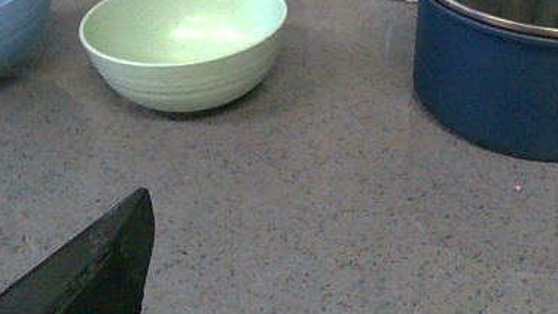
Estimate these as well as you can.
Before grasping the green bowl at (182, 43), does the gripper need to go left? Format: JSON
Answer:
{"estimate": true}
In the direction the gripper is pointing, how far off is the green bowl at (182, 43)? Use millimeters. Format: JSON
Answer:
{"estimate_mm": 316}
